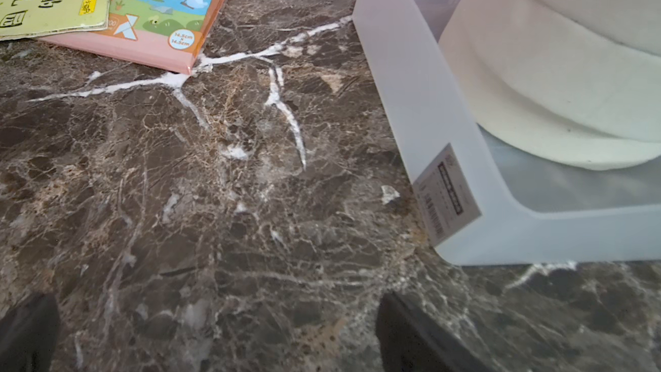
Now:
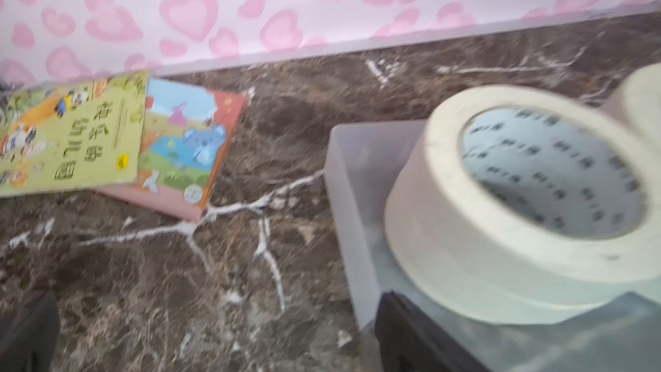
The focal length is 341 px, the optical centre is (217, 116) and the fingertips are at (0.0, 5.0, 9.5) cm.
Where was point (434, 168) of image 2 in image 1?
out of view
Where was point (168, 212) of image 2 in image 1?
[149, 63]
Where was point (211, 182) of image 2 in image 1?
[205, 29]
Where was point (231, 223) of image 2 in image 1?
[232, 73]
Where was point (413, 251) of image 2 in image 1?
[500, 63]
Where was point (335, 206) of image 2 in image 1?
[371, 46]
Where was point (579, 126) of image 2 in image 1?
out of view
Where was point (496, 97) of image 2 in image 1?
out of view
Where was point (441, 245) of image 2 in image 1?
[569, 17]
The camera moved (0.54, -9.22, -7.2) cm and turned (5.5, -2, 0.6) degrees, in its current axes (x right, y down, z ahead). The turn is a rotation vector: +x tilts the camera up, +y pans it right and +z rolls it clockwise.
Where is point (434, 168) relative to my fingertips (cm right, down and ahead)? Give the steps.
Match in image 1: out of view, so can't triangulate
Depth ≈ 18.6 cm
Right of the camera ≈ 11.9 cm
Down from the camera ≈ 2.7 cm
From the fingertips = (right, down, depth) − fingertips = (11.9, 2.7, 18.6) − (0.0, 5.0, 9.5) = (11.9, -2.3, 9.1) cm
Between the fingers? no
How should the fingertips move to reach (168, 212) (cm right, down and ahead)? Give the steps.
Match in image 1: (149, 63)
Lens distortion: small, but non-square pixels can throw off triangulation
Depth ≈ 30.6 cm
Right of the camera ≈ -4.4 cm
Down from the camera ≈ 8.1 cm
From the fingertips = (right, down, depth) − fingertips = (-4.4, 8.1, 30.6) − (0.0, 5.0, 9.5) = (-4.4, 3.1, 21.1) cm
Between the fingers? no
